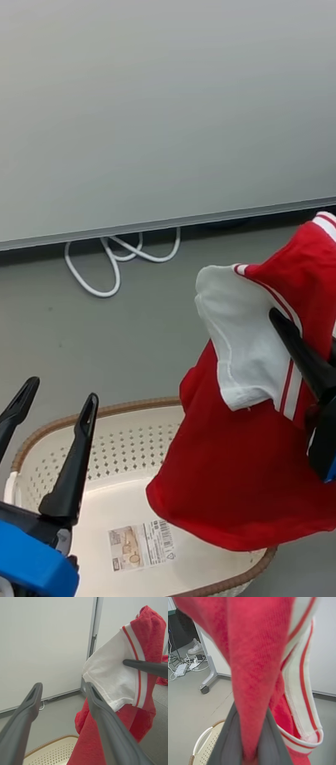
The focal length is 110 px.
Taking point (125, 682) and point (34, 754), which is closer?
point (125, 682)

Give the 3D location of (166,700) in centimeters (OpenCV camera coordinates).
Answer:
(28.9, 6.9, 44.2)

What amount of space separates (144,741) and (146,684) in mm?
377

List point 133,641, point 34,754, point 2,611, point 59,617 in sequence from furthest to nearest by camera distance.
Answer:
point 59,617
point 2,611
point 34,754
point 133,641

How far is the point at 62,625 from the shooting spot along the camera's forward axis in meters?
0.639

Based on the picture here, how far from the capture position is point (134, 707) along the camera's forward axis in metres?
0.237

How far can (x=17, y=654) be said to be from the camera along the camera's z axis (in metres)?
0.555

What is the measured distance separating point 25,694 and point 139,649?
68.1cm

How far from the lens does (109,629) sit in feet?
2.806

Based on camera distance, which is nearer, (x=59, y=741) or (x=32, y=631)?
(x=59, y=741)

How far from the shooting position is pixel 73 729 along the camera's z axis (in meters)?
0.684

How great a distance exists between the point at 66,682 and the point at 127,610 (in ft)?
2.273

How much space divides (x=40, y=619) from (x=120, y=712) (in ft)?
1.892

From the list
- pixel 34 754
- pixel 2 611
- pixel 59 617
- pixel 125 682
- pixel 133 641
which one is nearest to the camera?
pixel 133 641

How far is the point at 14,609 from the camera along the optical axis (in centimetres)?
46.9

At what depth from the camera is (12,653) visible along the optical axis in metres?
0.542

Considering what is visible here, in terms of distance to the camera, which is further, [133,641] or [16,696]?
[16,696]

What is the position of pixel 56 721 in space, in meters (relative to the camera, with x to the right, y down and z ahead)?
(-0.178, 0.262, 0.720)

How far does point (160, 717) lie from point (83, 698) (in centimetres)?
60.8

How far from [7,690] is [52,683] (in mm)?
281

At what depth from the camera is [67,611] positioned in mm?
621

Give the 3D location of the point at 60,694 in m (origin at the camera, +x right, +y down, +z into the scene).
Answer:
(-0.175, 0.100, 0.860)

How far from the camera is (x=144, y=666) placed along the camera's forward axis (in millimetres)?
191
